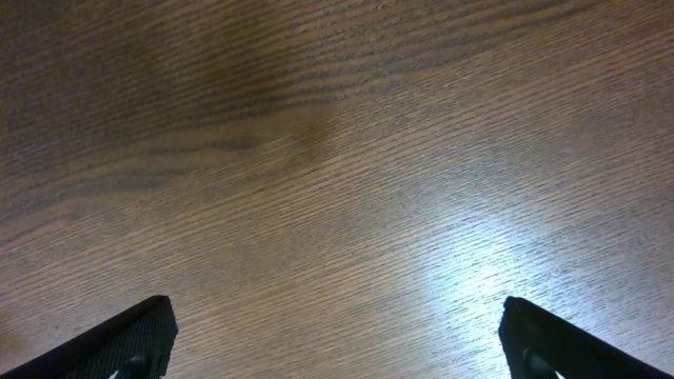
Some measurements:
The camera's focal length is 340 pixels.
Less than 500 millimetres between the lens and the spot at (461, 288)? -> Yes.
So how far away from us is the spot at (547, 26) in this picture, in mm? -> 161
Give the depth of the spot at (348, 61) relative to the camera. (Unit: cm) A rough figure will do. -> 16
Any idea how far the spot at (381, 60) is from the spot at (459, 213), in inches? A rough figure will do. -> 3
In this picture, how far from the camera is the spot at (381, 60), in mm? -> 162
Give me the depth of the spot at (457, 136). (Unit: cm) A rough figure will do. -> 17
